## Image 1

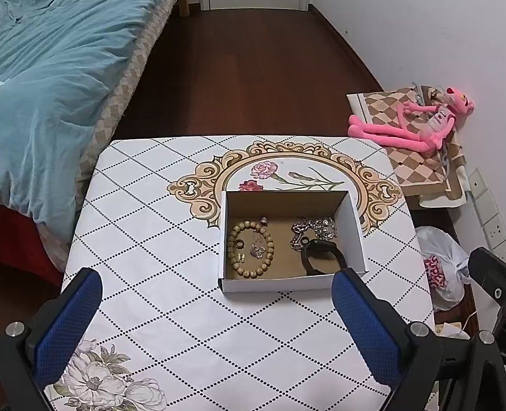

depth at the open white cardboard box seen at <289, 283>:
12.9 inches
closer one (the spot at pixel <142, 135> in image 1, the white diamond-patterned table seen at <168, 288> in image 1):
the white diamond-patterned table seen at <168, 288> in image 1
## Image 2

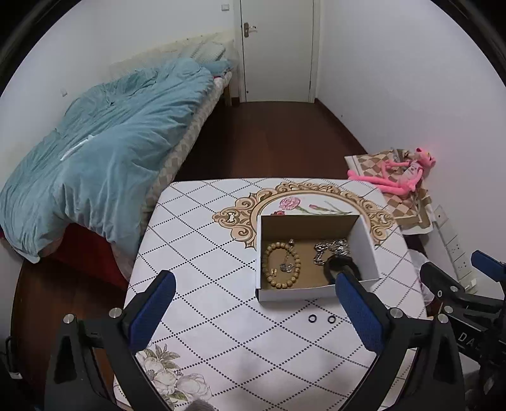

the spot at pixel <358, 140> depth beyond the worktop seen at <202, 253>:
38.5 inches
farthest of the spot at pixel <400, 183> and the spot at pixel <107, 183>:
the spot at pixel <400, 183>
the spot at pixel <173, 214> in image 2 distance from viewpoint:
15.8 inches
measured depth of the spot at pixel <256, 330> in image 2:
10.0 inches
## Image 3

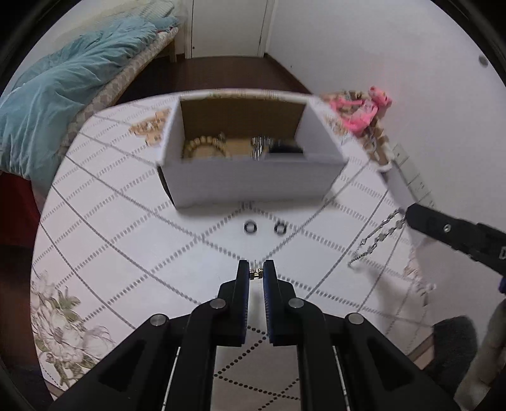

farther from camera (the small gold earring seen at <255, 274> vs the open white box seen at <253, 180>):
the open white box
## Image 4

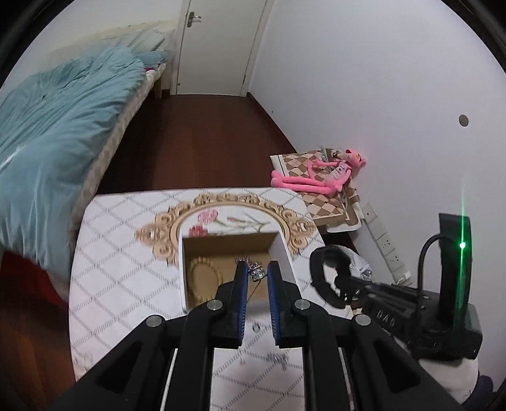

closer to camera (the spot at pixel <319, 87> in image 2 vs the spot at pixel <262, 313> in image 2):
the spot at pixel <262, 313> in image 2
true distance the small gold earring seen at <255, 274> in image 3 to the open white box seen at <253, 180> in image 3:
3.6 inches
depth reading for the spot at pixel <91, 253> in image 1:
14.7 inches
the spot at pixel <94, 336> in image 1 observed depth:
12.2 inches
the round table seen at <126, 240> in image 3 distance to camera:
6.9 inches
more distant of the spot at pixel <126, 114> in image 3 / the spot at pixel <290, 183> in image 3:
the spot at pixel <126, 114> in image 3
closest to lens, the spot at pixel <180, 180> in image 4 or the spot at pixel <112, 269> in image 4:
the spot at pixel <112, 269> in image 4
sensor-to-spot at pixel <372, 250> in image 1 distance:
16.1 inches
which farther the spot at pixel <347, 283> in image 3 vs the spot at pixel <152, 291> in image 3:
the spot at pixel <347, 283> in image 3
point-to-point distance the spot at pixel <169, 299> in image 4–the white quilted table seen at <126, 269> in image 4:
4.0 inches
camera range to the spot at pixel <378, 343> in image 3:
2.0 inches
